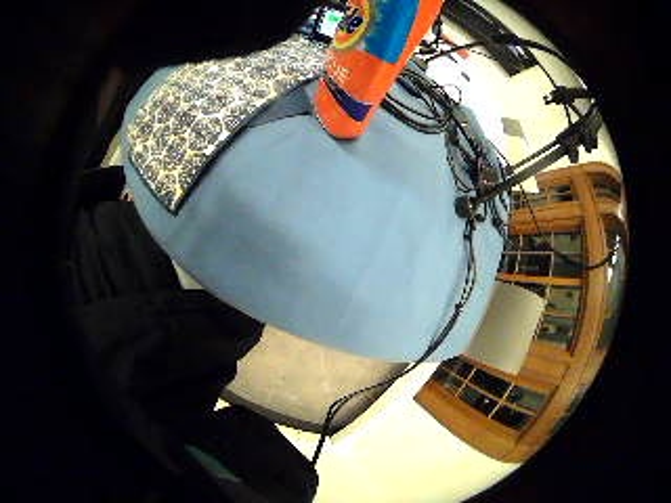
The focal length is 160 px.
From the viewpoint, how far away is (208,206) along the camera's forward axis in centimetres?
11.8

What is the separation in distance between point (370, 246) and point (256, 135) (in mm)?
164

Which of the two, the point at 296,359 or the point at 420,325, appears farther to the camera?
the point at 296,359

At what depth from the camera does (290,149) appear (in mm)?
138

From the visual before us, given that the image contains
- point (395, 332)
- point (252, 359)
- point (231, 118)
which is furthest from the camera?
point (252, 359)

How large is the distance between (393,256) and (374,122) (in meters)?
0.164

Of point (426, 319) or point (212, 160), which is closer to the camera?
point (212, 160)

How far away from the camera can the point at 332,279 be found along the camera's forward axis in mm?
149

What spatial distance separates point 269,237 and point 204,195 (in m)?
0.079

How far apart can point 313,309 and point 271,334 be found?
3.364 ft

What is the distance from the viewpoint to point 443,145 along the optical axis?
198 millimetres

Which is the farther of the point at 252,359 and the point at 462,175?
the point at 252,359

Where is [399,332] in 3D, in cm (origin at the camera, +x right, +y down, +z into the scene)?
(7.2, 11.1, 17.1)

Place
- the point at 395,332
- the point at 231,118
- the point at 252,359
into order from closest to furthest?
the point at 231,118
the point at 395,332
the point at 252,359

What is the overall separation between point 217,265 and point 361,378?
146.3cm

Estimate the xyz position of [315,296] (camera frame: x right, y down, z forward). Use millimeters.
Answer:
(-24, 51, 144)

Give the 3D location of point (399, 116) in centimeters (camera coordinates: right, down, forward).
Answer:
(7.9, -16.9, 16.7)

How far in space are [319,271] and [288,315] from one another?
0.052m

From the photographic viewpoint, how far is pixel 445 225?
0.631 ft

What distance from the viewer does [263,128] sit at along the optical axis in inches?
5.10

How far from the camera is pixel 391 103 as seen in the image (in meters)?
0.159

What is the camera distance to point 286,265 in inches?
5.42

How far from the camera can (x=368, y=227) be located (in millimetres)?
159
